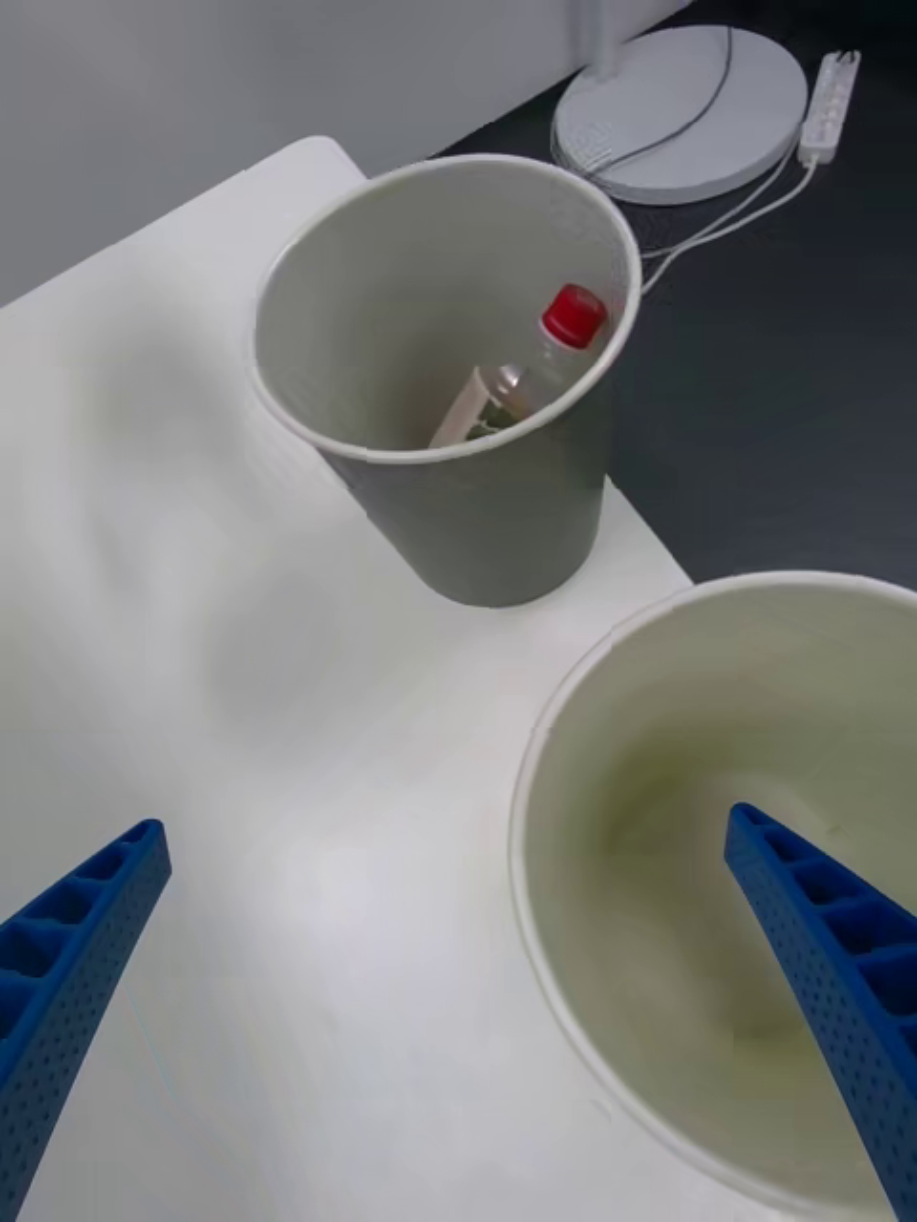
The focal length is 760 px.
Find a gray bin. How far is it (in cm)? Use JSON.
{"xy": [363, 333], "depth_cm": 49.4}
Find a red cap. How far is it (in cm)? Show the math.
Location: (574, 316)
Edge pixels: (558, 341), (591, 294)
Size in pixels = √((591 - 558)² + (341 - 294)²) = 57 px
Real size ≈ 3.1 cm
Depth = focal length × real size / size in pixels = 760 × 3.1 / 57 = 41.3 cm
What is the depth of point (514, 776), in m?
0.51
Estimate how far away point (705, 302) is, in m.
1.56
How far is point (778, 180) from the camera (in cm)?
165.5
